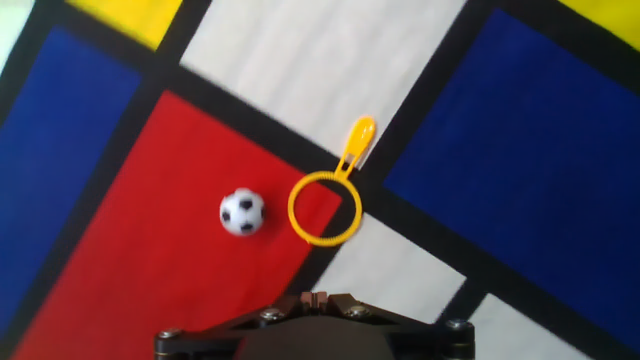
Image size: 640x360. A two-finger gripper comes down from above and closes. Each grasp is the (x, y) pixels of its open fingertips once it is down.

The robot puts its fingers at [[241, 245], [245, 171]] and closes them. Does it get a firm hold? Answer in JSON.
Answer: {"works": true}

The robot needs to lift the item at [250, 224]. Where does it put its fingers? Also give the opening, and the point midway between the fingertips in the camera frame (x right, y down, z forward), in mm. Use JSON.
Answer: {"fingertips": [[224, 182], [269, 235]], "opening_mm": 56, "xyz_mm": [-61, 27, 363]}

